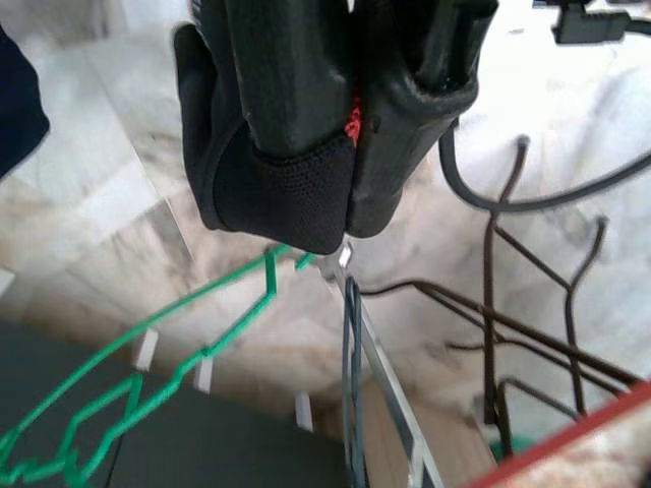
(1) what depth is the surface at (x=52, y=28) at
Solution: 0.778 m
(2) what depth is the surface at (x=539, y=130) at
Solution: 1.031 m
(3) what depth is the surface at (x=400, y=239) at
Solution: 1.166 m
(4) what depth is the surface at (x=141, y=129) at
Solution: 0.900 m
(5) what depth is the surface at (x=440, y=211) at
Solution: 1.131 m
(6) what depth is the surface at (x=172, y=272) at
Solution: 1.124 m
